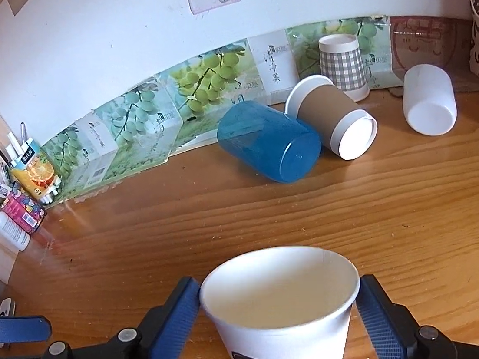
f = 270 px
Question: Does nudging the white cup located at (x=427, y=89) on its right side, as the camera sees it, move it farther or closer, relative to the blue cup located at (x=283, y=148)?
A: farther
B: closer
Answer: B: closer

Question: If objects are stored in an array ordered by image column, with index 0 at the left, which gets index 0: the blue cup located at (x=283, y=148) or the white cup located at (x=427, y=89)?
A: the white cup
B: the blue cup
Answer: B: the blue cup

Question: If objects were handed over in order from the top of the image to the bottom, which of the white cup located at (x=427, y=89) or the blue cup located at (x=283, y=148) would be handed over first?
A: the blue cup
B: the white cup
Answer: B: the white cup

